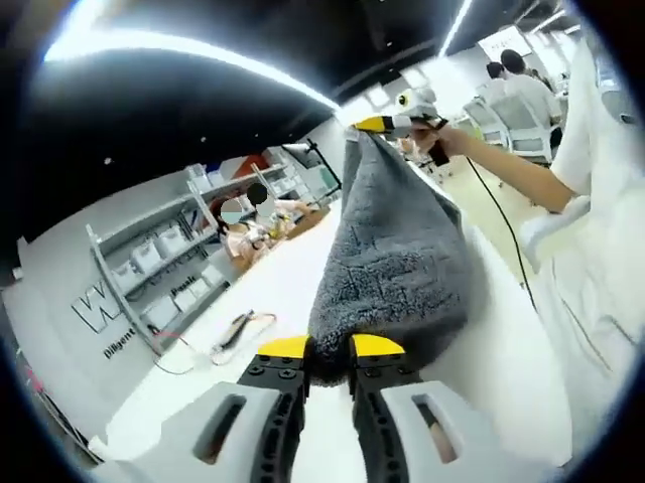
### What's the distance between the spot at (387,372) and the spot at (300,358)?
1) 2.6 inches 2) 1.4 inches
2

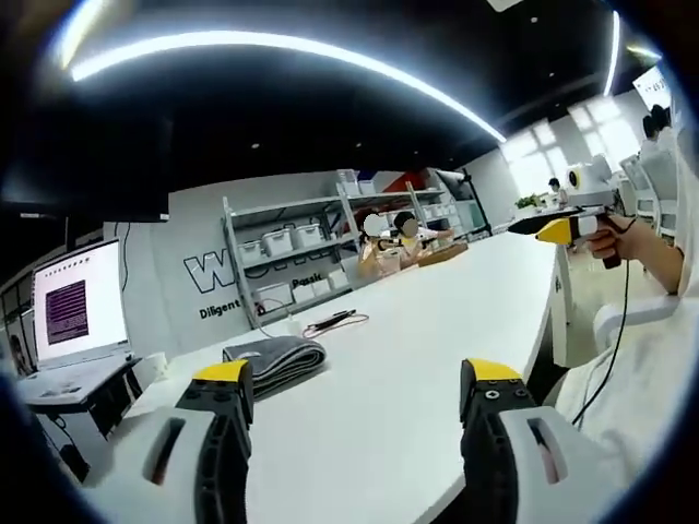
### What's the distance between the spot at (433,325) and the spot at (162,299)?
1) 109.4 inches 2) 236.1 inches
1

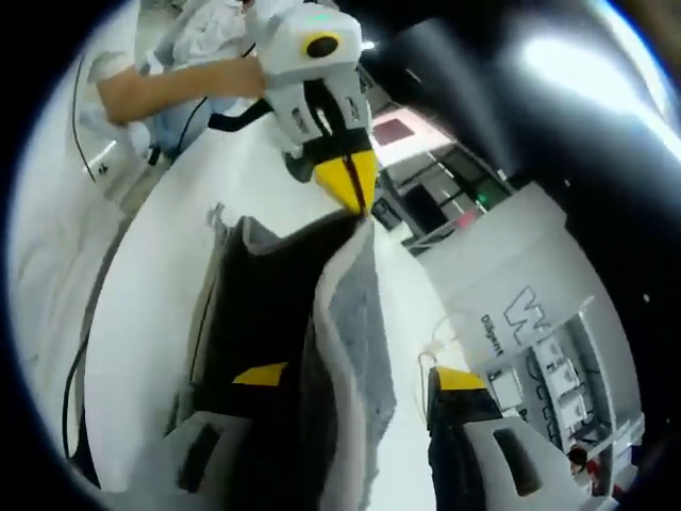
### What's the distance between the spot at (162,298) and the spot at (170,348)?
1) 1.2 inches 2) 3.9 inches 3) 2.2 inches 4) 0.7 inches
3

